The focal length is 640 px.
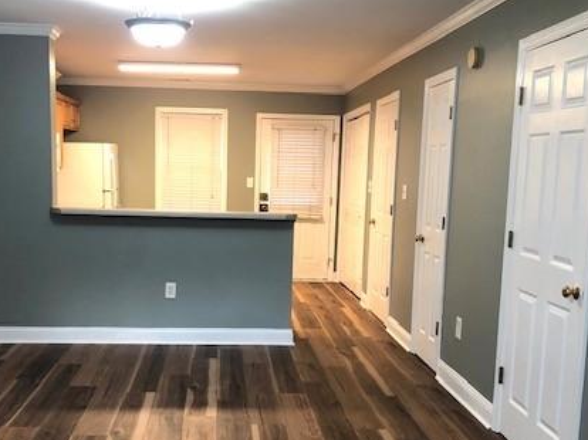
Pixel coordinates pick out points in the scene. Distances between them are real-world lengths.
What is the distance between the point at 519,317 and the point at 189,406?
191cm

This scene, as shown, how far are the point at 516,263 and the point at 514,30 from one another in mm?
1221

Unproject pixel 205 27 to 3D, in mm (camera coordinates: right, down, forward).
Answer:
(-645, -1382, 4681)

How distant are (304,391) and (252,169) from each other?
423 centimetres

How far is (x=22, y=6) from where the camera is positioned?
4151 millimetres

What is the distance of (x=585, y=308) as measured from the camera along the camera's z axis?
2.67 metres

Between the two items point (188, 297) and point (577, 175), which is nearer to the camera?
point (577, 175)

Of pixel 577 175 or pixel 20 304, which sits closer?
pixel 577 175

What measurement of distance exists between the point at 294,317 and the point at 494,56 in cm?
325

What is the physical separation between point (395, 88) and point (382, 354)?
92.1 inches

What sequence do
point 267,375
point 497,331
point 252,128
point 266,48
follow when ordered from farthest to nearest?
1. point 252,128
2. point 266,48
3. point 267,375
4. point 497,331

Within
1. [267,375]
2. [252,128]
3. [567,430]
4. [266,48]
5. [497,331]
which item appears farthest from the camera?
[252,128]

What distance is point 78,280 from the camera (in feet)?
16.3

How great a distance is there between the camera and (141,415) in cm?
352

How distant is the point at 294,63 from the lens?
6.15 meters

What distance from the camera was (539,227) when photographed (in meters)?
3.10

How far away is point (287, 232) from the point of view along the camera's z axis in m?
5.14

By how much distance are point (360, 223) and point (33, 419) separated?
4441mm

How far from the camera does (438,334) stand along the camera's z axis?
4.42 m

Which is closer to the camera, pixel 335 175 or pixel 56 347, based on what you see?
pixel 56 347

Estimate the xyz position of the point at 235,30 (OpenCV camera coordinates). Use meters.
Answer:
(-0.43, -1.38, 4.74)

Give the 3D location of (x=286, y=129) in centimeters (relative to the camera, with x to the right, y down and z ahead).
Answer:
(-10, -110, 790)

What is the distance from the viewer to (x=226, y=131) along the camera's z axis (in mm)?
7762
